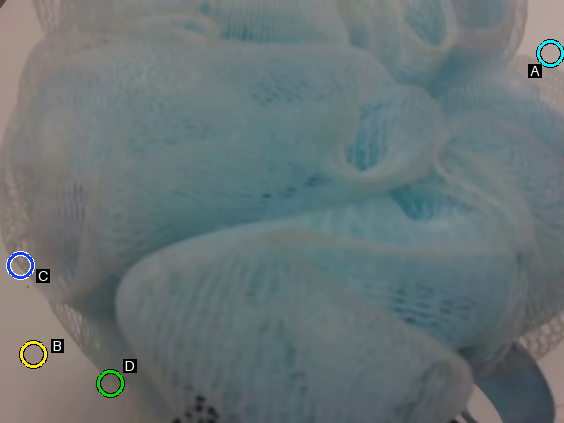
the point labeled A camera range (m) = 0.38
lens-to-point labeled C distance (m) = 0.37
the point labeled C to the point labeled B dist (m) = 0.06
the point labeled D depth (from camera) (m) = 0.36
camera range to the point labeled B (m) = 0.38
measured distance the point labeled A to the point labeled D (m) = 0.38
